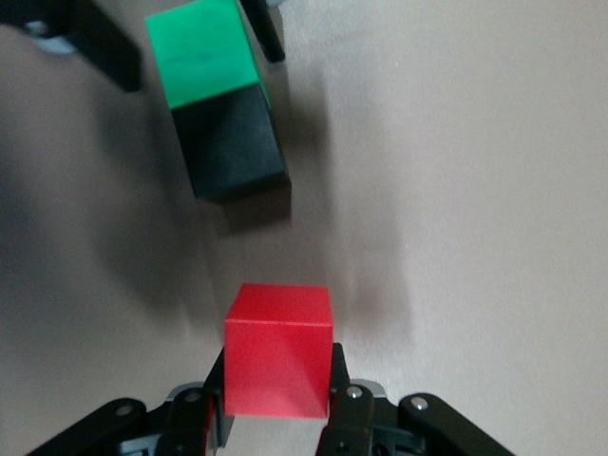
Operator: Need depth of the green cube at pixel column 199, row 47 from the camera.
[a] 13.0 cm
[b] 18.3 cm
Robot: a
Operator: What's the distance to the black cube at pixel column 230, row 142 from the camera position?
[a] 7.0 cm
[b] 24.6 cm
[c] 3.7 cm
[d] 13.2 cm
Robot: d
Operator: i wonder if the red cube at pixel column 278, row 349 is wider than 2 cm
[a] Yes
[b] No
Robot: a
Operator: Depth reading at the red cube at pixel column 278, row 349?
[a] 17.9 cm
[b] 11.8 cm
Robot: b
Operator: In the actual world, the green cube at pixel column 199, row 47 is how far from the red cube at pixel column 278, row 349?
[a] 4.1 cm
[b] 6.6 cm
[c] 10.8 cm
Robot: c
